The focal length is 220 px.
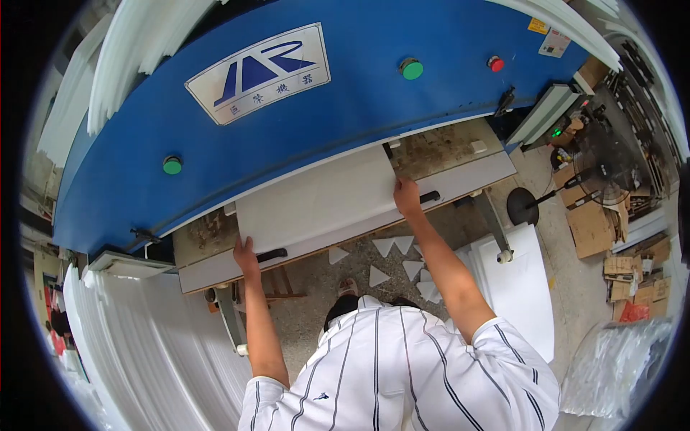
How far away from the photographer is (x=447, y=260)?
0.466 metres

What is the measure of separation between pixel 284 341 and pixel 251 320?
123.5cm

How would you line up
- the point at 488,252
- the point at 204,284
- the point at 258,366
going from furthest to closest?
the point at 488,252, the point at 204,284, the point at 258,366

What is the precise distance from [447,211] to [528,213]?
32.95 inches

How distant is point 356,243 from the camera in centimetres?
157.5

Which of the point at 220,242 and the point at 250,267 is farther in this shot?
the point at 220,242

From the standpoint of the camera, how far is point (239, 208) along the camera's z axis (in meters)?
0.629

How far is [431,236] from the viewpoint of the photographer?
0.508 metres

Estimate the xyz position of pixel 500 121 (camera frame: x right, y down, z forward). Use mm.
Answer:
(617, -400, 751)

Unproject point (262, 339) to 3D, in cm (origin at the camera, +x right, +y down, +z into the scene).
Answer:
(-22.8, 30.1, 42.6)

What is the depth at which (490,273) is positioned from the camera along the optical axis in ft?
3.677

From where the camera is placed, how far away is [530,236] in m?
1.151

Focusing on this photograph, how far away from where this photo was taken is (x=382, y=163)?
0.652 m

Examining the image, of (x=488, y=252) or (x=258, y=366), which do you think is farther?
(x=488, y=252)

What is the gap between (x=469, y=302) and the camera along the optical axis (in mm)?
382

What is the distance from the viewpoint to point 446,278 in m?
0.455

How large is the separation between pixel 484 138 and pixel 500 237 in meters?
0.379

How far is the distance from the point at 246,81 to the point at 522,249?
5.026ft

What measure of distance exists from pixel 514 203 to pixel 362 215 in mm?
1559

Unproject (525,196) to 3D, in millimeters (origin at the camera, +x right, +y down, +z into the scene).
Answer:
(1446, -144, 1508)

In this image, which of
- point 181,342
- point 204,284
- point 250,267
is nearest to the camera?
point 250,267

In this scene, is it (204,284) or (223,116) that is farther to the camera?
(204,284)

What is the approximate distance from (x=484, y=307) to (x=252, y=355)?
0.519 m
